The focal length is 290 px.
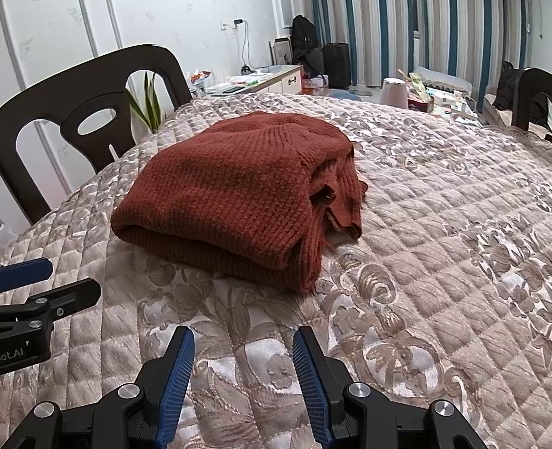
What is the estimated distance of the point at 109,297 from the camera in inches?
7.56

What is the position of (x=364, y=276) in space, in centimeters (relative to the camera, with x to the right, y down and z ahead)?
(6.3, 3.5, 19.7)

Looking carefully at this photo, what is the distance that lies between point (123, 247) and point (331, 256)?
0.178 metres

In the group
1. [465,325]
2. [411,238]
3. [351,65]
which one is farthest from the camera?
[351,65]

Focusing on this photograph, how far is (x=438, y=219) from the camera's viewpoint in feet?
0.792

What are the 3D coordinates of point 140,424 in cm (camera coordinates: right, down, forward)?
(-3.5, 5.3, 5.8)

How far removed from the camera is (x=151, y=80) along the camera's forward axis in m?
1.487

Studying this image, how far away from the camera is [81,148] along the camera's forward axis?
402 millimetres

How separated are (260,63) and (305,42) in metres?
0.941

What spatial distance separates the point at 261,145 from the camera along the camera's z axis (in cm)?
21.7

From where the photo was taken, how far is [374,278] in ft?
0.638

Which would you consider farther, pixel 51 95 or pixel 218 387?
pixel 51 95

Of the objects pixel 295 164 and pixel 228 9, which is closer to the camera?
pixel 295 164

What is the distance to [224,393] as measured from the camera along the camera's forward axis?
0.137m

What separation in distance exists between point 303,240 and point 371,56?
424.0 cm

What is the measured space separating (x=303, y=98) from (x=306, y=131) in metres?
0.344

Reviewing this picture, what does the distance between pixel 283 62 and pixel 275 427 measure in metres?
3.622

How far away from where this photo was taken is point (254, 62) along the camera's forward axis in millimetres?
2588

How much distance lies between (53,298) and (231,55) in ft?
8.616

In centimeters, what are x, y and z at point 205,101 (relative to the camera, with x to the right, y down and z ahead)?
(-14.5, -27.2, 58.3)

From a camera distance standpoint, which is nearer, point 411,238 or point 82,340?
point 82,340

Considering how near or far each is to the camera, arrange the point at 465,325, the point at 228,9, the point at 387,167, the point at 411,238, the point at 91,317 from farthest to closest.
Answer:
the point at 228,9 → the point at 387,167 → the point at 411,238 → the point at 91,317 → the point at 465,325

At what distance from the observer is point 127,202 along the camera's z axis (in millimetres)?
204
